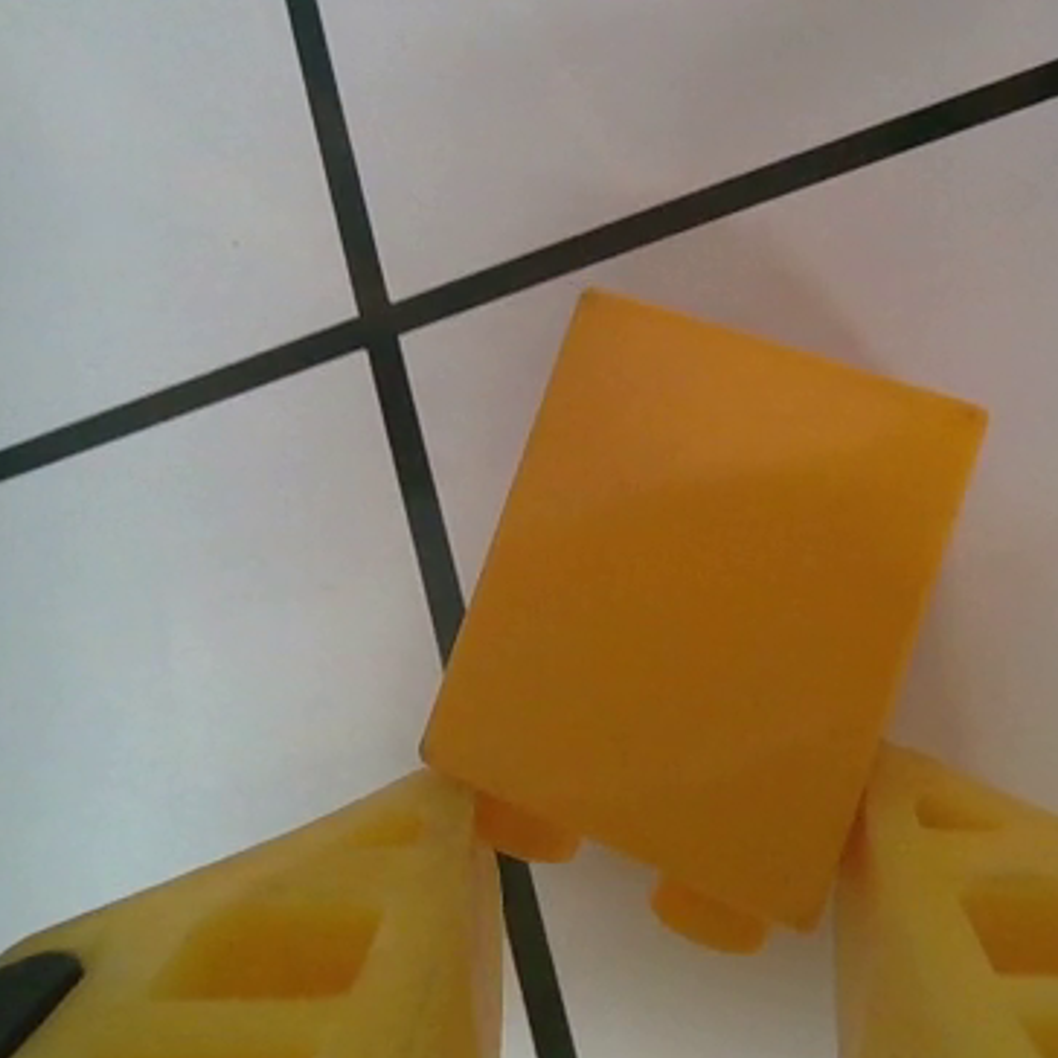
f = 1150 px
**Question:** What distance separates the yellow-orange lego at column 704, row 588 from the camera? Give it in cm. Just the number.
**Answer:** 8.1

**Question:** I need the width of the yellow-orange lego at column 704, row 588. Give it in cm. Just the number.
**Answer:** 3.0

